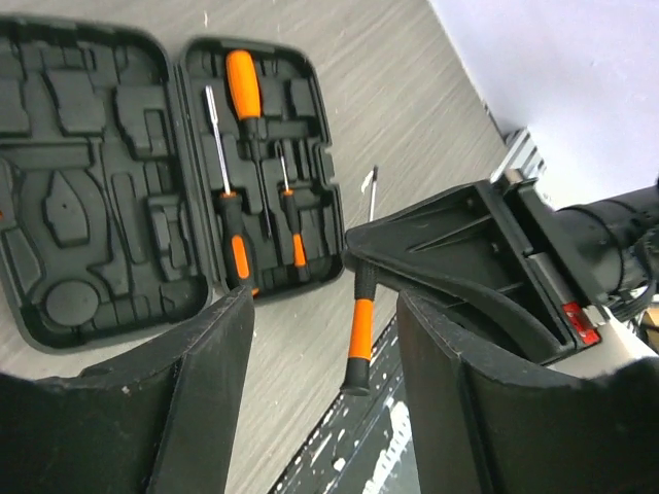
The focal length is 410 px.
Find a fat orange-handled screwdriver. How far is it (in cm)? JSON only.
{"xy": [241, 71], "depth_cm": 38.2}
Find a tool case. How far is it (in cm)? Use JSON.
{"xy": [110, 177], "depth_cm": 33.7}
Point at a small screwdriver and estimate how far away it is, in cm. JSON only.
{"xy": [241, 275], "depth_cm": 37.1}
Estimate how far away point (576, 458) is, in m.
0.047
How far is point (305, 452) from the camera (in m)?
0.439
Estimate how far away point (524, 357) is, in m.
0.197
